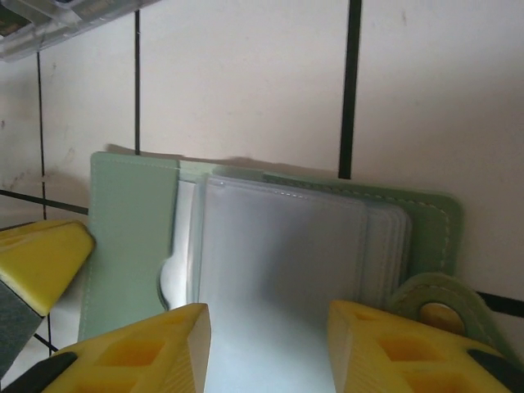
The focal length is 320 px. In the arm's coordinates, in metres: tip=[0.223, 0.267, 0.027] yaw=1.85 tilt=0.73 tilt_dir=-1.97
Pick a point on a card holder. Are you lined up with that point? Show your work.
Card holder: at (132, 222)
Going straight down, the gripper lands at: (292, 305)
Gap right in the picture ≈ -0.081 m
Gap up in the picture ≈ 0.024 m
Picture right, in the arm's axes = (cos(yaw), sin(yaw)) = (cos(1.85), sin(1.85)) = (-0.276, 0.961)
Picture up, in the arm's axes = (-sin(yaw), cos(yaw)) = (-0.961, -0.276)
Move = gap right × picture right + gap up × picture up = -0.081 × (-0.276, 0.961) + 0.024 × (-0.961, -0.276) = (-0.001, -0.084) m
Goal = tip + move = (0.223, 0.267) + (-0.001, -0.084) = (0.222, 0.183) m
Distance to move = √((-0.001)² + (-0.084)²) = 0.084 m
Lined up (within 0.02 m)? 0.084 ≥ 0.02, so no
